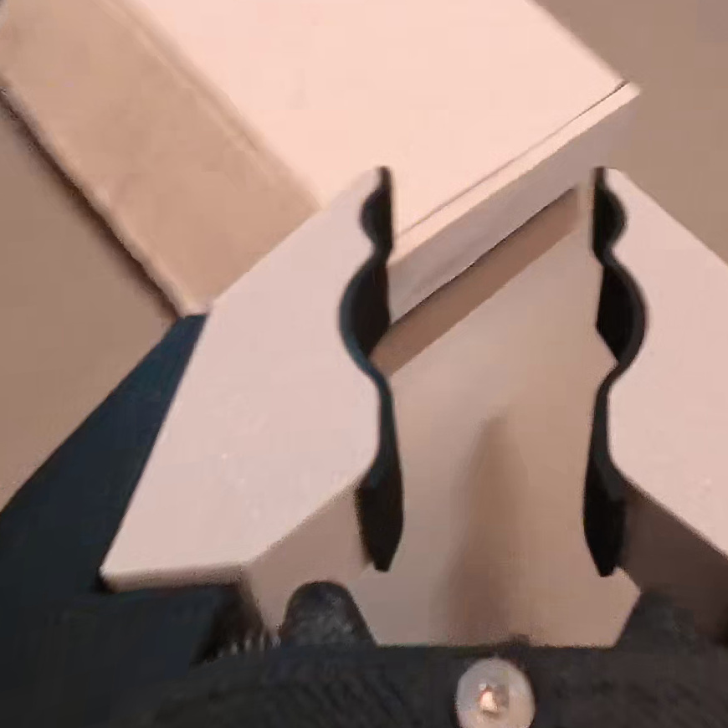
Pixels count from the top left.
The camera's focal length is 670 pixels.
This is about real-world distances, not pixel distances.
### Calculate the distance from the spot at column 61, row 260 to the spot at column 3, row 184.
3.4 cm

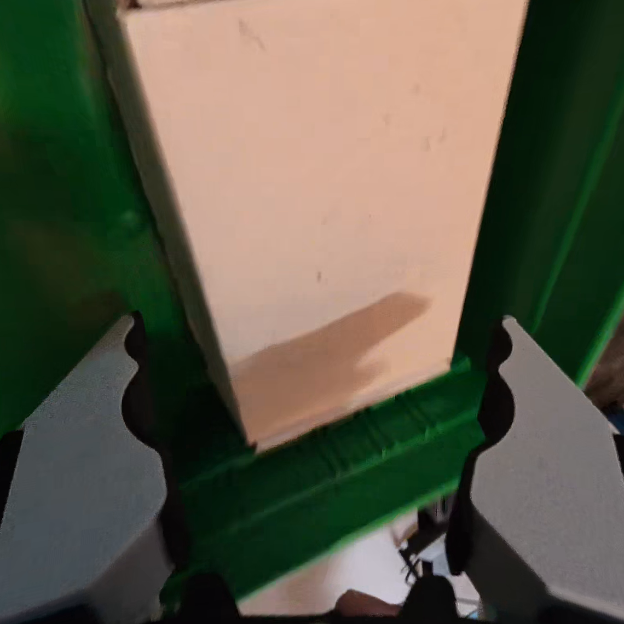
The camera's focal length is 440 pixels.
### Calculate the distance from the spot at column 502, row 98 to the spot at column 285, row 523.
16.8 cm

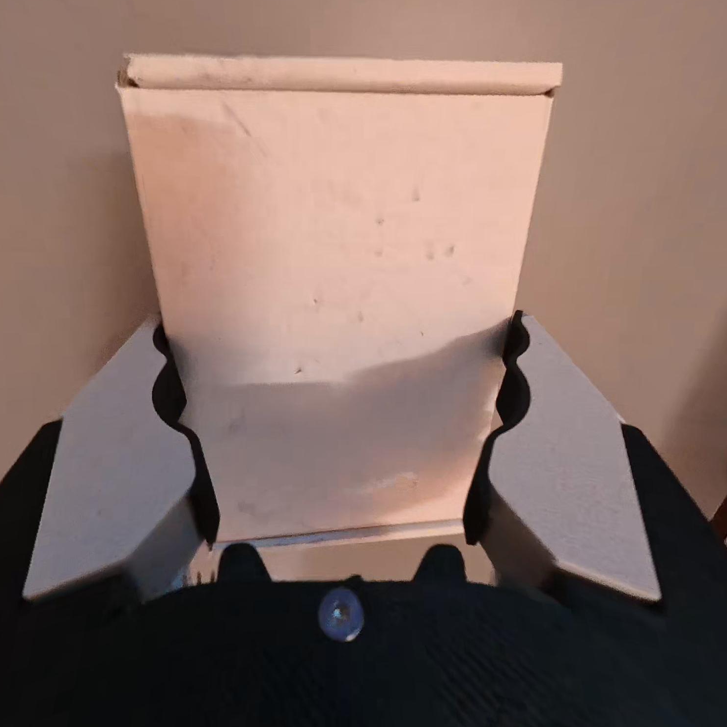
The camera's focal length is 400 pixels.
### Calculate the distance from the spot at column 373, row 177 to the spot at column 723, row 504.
31.3 cm

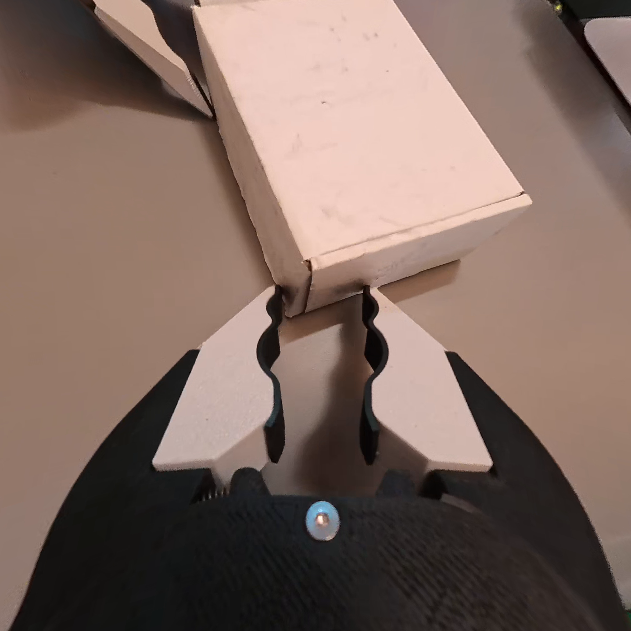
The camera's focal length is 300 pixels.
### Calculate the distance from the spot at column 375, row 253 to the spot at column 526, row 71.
26.3 cm

